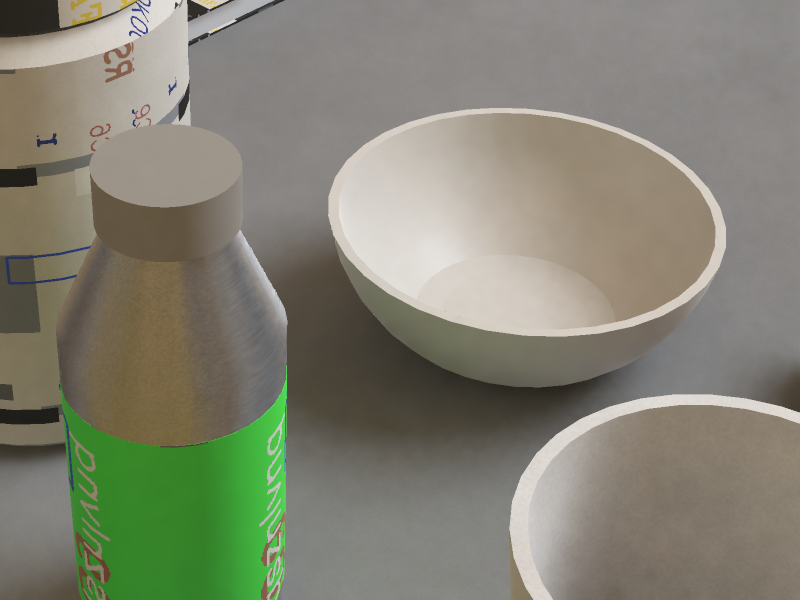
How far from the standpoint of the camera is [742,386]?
503 millimetres

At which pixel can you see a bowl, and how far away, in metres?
(524, 242), 0.542 metres

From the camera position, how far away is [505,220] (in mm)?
544

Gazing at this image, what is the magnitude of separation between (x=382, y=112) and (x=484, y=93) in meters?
0.040

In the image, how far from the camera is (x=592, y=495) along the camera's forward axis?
32.2 centimetres

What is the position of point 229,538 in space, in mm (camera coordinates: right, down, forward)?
(-37, 52, 379)

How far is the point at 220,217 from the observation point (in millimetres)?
340

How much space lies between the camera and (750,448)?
1.061 ft

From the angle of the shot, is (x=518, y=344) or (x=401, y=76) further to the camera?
(x=401, y=76)

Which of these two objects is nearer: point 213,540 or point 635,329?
point 213,540

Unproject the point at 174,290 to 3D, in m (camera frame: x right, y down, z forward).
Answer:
(-0.045, -0.002, 0.344)

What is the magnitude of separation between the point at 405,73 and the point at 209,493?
0.979 ft

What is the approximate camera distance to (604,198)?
537 millimetres

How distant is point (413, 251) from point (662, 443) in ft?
0.708

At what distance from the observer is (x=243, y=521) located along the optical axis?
37.9 centimetres

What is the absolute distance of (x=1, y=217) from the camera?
1.364ft

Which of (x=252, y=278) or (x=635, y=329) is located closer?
(x=252, y=278)

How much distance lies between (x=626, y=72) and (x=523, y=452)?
0.708ft
